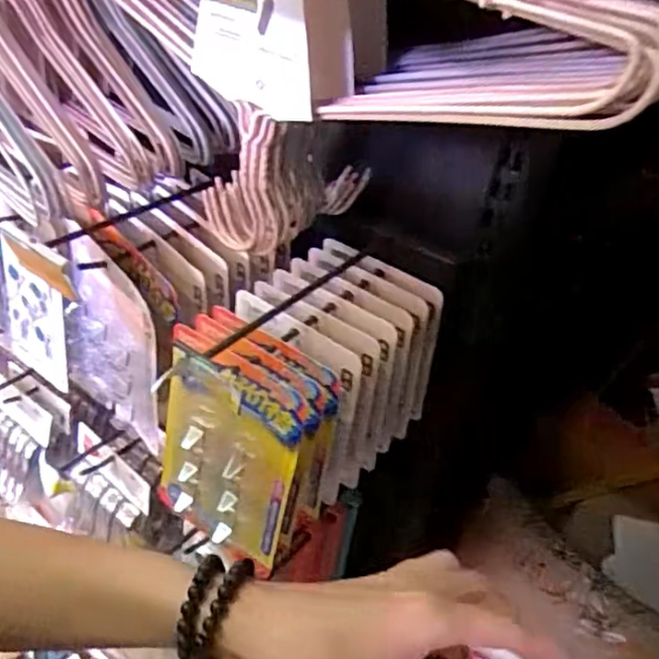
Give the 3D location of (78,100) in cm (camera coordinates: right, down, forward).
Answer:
(-20.2, -18.4, 53.0)

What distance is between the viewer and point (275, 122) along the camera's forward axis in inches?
17.08

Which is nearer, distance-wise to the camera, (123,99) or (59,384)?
(123,99)

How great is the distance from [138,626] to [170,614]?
2.1cm

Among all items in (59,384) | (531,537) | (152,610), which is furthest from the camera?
(531,537)

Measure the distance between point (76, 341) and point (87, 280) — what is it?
0.272 feet

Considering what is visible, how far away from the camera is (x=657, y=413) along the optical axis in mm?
1105

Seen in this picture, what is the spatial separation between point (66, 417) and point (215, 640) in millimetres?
569

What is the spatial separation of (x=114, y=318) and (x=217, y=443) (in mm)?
156

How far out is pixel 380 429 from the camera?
622 millimetres

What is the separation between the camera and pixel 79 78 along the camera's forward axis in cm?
52.8

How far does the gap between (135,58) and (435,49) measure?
260 mm

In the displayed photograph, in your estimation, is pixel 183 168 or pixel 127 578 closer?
pixel 127 578

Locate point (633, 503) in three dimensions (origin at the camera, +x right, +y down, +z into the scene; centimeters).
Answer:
(38.6, 22.4, 93.2)

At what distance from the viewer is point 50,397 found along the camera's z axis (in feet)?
2.657

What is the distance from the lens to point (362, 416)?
56.5 centimetres

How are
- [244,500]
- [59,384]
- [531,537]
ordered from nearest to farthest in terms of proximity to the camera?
[244,500] < [59,384] < [531,537]

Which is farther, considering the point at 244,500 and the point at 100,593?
the point at 244,500

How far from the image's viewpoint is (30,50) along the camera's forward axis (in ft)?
1.702

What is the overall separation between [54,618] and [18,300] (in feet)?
1.344

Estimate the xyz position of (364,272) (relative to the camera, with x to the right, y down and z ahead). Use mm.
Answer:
(27, -47, 576)

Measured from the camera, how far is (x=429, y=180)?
1.855 ft

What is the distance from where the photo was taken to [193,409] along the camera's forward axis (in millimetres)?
496
